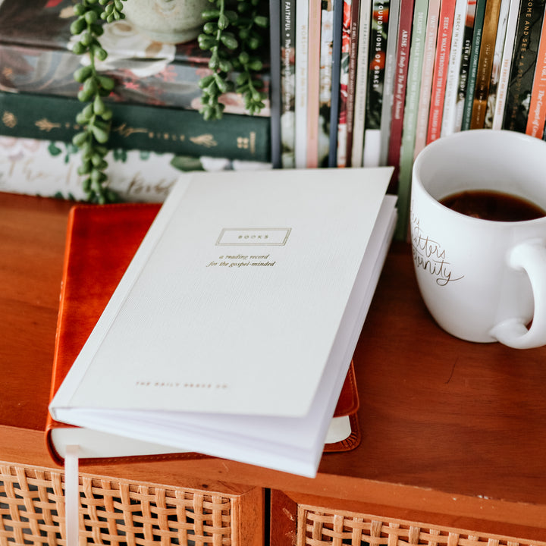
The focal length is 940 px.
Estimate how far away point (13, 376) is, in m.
0.551
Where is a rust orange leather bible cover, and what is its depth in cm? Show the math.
Position in the image: (98, 283)
Edge pixels: (64, 255), (349, 449)
Size in pixels = √((349 - 64)² + (449 - 255)²) = 345 px
Actual size ≈ 21.3 cm
Depth = focal length · actual size / size in pixels = 940 · 21.3 / 345 = 58.0 cm
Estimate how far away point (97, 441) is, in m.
0.510
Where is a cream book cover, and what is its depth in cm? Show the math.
Position in the image: (238, 316)
Edge pixels: (123, 434), (384, 167)
Size in pixels = √((384 - 123)² + (434 - 167)²) = 373 px
Actual size ≈ 20.3 cm
Depth = focal length · actual size / size in pixels = 940 · 20.3 / 373 = 51.2 cm
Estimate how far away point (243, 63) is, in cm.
57.9
